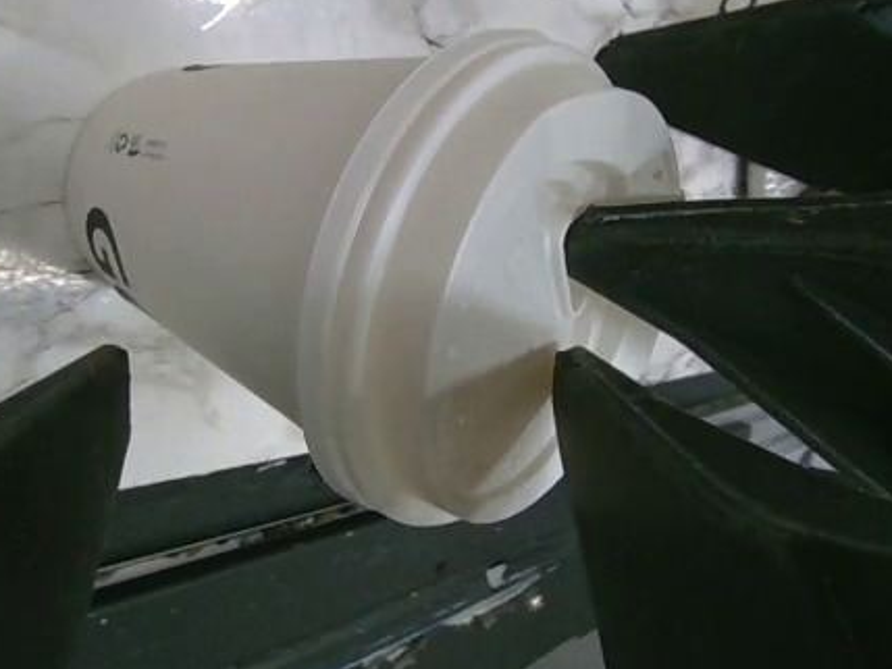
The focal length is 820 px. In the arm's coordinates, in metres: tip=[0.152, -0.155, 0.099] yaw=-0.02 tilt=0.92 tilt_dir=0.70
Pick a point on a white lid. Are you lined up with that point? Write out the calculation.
White lid: pixel (441, 310)
Spot straight below the gripper: (340, 365)
Gap right in the picture ≈ -0.009 m, after correcting for the viewing angle (in raw pixels, the point is right of the landing spot)
Gap up in the picture ≈ 0.023 m
Picture right, in the arm's axes = (cos(yaw), sin(yaw)) = (cos(-0.02), sin(-0.02)) = (1.000, -0.020)
Picture up, in the arm's axes = (-sin(yaw), cos(yaw)) = (0.020, 1.000)
Move = gap right × picture right + gap up × picture up = -0.009 × (1.000, -0.020) + 0.023 × (0.020, 1.000) = (-0.009, 0.023) m
Target = tip + move = (0.152, -0.155) + (-0.009, 0.023) = (0.143, -0.132) m
Distance to move = √((-0.009)² + 0.023²) = 0.025 m
Lined up (within 0.02 m)? 0.025 ≥ 0.02, so no
